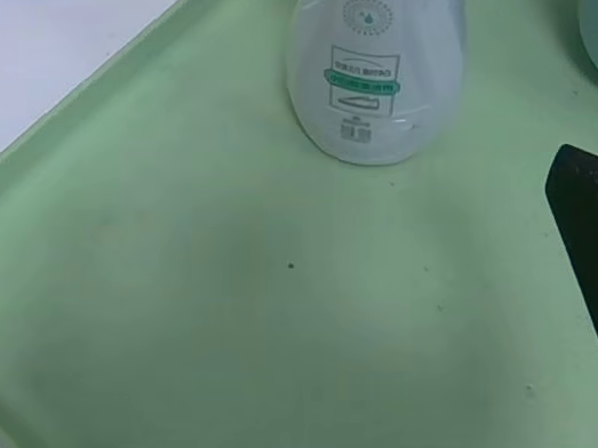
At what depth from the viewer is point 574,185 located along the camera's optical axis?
12.9cm

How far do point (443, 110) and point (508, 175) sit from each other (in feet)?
0.101

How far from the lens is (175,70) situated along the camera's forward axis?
0.251 m

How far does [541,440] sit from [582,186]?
0.287ft

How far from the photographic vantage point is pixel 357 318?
20.5cm

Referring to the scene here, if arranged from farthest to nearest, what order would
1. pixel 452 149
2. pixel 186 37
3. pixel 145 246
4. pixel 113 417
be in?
pixel 186 37
pixel 452 149
pixel 145 246
pixel 113 417

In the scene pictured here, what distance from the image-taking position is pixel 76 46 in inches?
10.12

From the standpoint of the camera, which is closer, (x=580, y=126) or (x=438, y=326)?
(x=438, y=326)

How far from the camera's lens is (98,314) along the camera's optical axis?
7.99 inches

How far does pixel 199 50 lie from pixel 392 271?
0.104m

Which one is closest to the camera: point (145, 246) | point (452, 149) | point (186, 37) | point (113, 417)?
point (113, 417)

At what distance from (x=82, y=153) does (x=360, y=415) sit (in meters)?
0.117

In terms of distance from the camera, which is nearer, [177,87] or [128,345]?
[128,345]

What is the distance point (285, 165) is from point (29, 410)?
10.3 cm

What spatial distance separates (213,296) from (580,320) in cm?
9.7

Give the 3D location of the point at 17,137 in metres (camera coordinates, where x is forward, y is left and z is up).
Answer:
(0.228, 0.090, 0.028)

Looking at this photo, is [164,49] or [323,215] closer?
[323,215]

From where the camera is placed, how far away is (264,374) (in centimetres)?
19.6

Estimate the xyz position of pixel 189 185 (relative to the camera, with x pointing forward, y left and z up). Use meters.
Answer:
(0.226, 0.034, 0.012)

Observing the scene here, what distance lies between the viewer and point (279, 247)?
0.216 meters

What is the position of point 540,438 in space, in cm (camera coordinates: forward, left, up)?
(19.0, -5.7, -5.2)

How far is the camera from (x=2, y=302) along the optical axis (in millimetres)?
204

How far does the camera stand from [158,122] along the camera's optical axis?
0.238 metres
